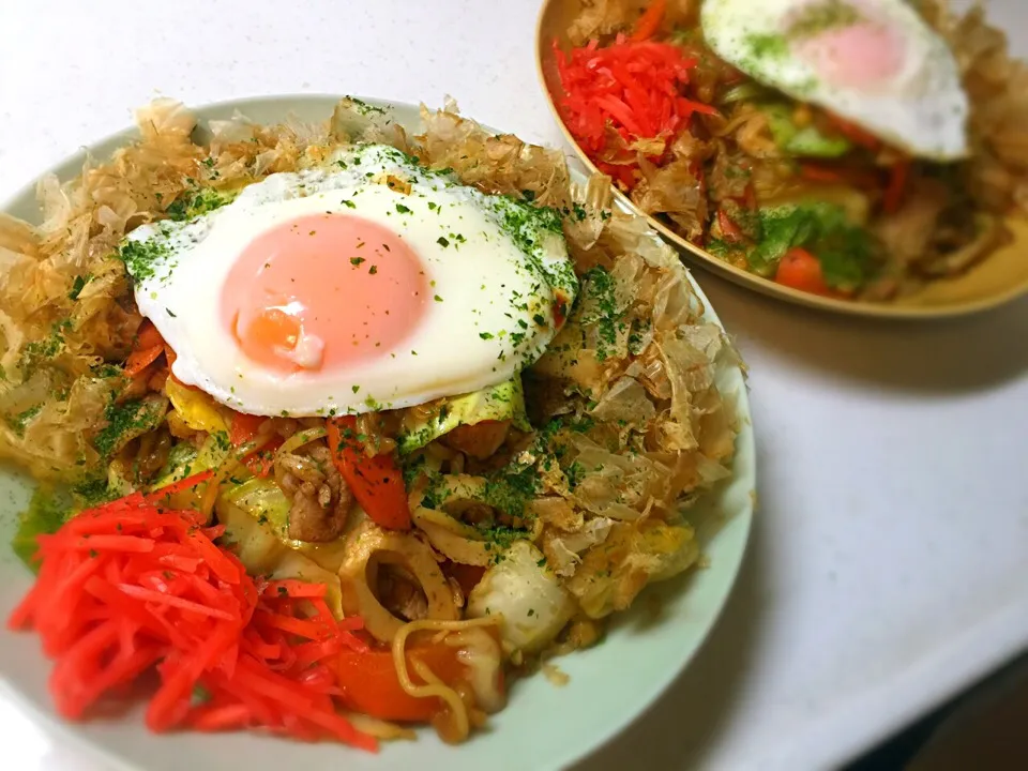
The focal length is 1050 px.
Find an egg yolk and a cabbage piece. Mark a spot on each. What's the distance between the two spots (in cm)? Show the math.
Egg yolk: pixel (323, 293), depth ~ 24.3 cm
Cabbage piece: pixel (631, 563), depth ~ 23.6 cm
Gap in the image plane ~ 9.3 cm
Depth gap = 24.3 - 23.6 = 0.7 cm
Straight-line distance = sqrt(gap in the image plane**2 + depth gap**2) = sqrt(9.3**2 + 0.7**2) = 9.3 cm
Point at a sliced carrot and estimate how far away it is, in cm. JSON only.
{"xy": [369, 477], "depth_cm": 24.4}
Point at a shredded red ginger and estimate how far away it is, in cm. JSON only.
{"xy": [184, 625], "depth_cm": 22.2}
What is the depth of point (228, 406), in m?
0.250
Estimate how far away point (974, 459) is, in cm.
28.7
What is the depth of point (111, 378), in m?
0.262
